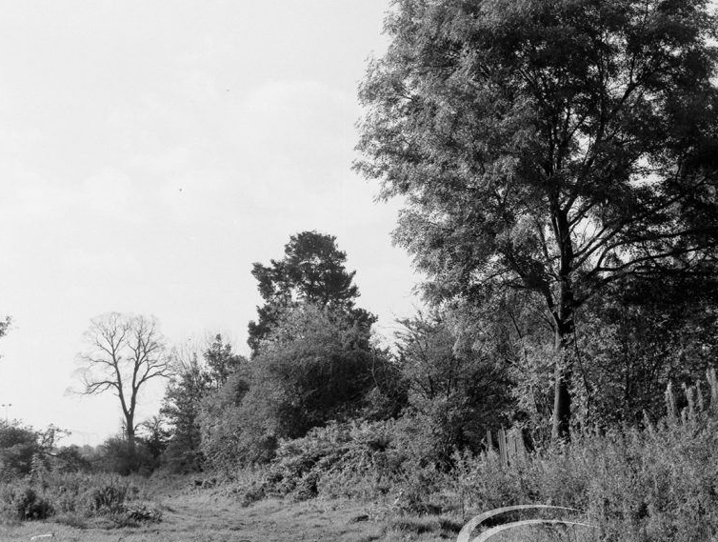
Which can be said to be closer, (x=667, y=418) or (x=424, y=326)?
(x=667, y=418)

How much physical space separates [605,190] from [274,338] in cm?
2275

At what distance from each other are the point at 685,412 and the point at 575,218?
22.6ft

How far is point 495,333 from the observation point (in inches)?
695

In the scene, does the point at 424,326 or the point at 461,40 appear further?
the point at 424,326

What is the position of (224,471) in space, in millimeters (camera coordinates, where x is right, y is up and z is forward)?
(-5662, -8405, 31987)

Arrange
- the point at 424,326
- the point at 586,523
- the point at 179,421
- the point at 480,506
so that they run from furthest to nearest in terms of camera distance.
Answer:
the point at 179,421, the point at 424,326, the point at 480,506, the point at 586,523

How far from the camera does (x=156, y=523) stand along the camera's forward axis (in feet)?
56.2

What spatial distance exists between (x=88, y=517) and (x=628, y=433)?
12230 millimetres

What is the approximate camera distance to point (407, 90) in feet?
58.3

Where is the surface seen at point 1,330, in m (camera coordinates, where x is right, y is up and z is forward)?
(-14.76, -2.44, 31.25)

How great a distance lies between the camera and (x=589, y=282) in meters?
16.3

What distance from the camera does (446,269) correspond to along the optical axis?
16301mm

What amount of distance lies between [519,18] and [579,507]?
31.5 ft

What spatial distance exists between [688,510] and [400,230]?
928 centimetres

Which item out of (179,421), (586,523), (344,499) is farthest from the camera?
(179,421)

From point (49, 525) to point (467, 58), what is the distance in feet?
43.3

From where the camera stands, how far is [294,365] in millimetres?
29068

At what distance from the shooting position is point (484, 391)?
72.0 ft

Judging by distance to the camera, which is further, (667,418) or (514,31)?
(514,31)

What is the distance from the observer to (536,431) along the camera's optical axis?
60.6ft

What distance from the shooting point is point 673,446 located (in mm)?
9357

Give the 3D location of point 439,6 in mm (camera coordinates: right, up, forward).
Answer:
(1701, 5615, 16580)
